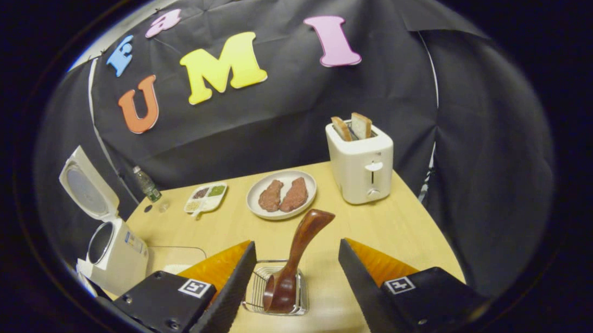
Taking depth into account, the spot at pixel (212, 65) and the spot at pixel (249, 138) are 0.42 m apart.
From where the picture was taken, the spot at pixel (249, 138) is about 0.70 m away.
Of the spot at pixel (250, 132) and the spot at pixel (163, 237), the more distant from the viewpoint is the spot at pixel (250, 132).
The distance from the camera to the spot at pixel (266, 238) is 0.36 m.
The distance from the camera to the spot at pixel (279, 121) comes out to 0.68 m.
